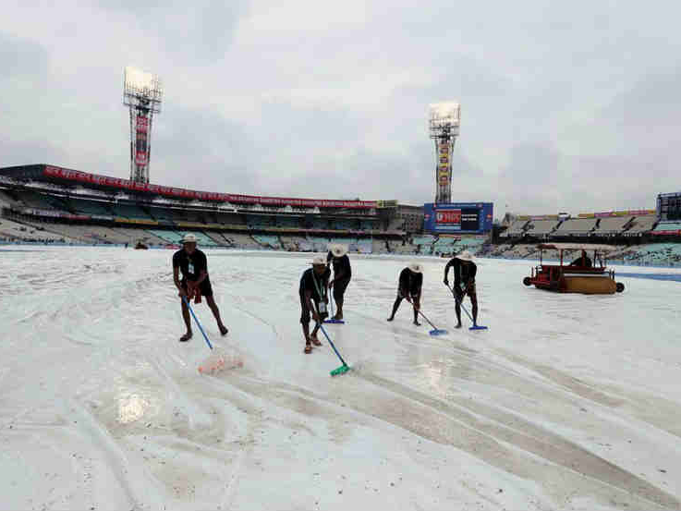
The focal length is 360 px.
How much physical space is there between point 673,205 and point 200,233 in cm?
7652

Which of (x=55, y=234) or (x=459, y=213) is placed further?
(x=459, y=213)

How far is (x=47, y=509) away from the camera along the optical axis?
6.91ft

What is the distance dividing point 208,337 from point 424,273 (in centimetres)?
1640

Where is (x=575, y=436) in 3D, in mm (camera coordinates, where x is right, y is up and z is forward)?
(1979, -1527, 3068)

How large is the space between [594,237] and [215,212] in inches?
2688

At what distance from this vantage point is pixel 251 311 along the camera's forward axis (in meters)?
8.08

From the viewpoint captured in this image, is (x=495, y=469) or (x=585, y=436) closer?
(x=495, y=469)

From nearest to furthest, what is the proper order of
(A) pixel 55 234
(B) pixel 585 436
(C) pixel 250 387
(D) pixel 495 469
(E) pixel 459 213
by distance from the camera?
1. (D) pixel 495 469
2. (B) pixel 585 436
3. (C) pixel 250 387
4. (A) pixel 55 234
5. (E) pixel 459 213

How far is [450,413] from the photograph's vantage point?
343 cm

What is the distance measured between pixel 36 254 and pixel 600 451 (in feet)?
114

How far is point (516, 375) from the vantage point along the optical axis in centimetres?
448

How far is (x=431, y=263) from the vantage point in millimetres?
32841

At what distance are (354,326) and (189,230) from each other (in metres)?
70.3

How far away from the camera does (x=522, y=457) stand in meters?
2.73

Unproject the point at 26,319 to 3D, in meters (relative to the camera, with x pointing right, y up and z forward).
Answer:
(-5.73, -1.17, 6.68)

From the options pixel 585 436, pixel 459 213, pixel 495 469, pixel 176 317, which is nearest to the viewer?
pixel 495 469

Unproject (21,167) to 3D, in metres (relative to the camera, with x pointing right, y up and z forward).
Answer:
(-49.80, 13.70, 57.24)

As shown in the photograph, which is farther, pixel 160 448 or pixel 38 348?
pixel 38 348

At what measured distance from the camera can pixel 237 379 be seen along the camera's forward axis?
4.20m

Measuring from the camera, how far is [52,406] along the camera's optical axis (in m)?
3.40

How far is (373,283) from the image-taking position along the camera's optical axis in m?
14.6

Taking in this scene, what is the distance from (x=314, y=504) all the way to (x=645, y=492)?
7.11 ft
